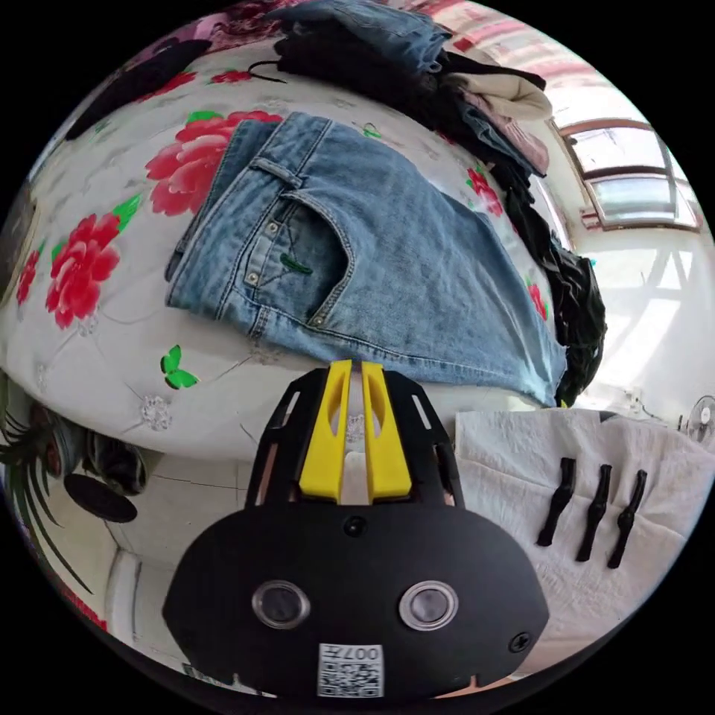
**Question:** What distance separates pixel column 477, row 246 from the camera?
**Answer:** 325 mm or so.

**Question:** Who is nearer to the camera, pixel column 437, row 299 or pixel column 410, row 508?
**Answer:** Pixel column 410, row 508, I think.

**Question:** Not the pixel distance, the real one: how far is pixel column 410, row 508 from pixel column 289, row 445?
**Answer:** That's roughly 48 mm.

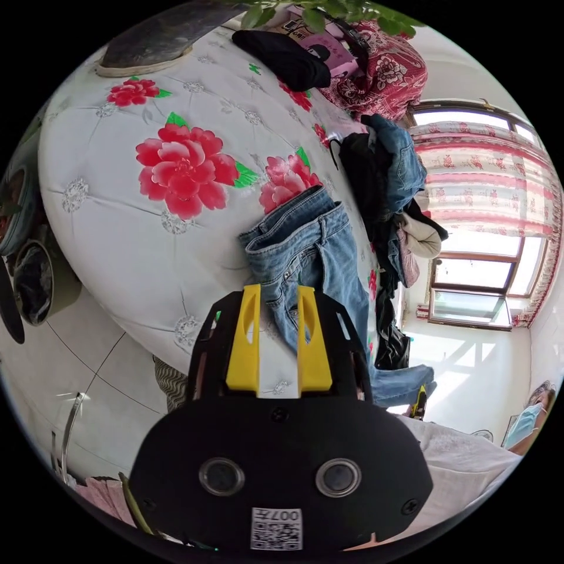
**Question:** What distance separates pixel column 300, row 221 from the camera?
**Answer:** 232 mm or so.

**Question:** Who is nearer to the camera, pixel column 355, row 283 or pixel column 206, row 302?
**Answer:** Pixel column 206, row 302, I think.

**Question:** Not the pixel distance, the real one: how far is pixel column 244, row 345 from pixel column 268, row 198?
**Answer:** That's roughly 226 mm.

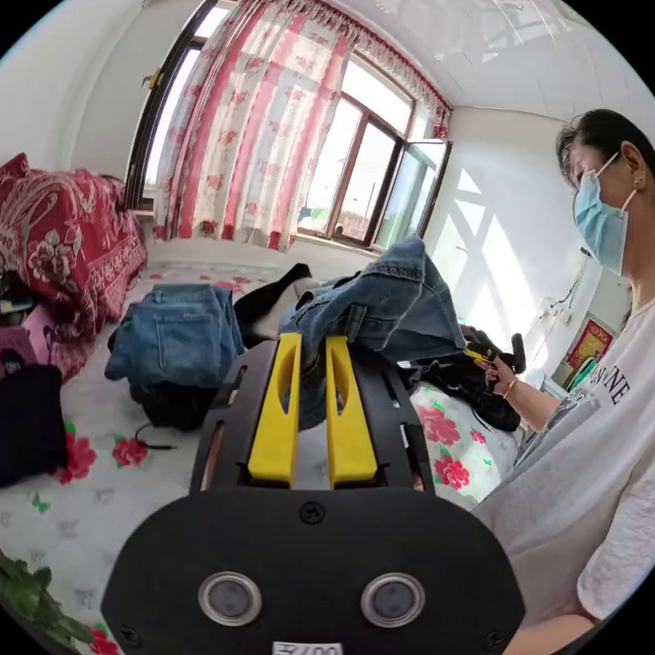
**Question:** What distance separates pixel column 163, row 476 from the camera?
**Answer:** 333 mm or so.

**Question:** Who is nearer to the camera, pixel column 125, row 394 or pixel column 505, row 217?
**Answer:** Pixel column 125, row 394, I think.

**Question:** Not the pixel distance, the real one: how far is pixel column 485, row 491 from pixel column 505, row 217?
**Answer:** That's roughly 2563 mm.

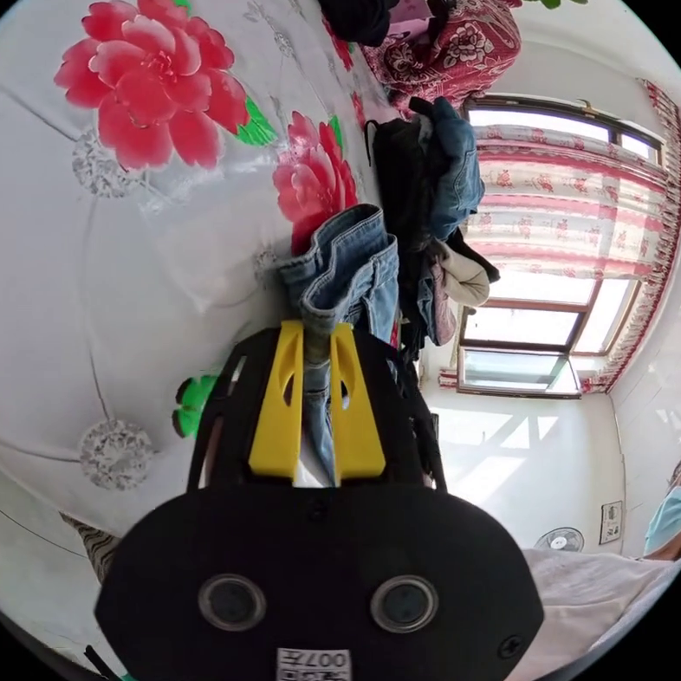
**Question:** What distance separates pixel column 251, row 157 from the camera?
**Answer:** 129 mm or so.

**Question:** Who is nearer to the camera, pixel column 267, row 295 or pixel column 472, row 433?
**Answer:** Pixel column 267, row 295, I think.

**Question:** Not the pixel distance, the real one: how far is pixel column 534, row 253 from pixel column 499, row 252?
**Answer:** That's roughly 315 mm.

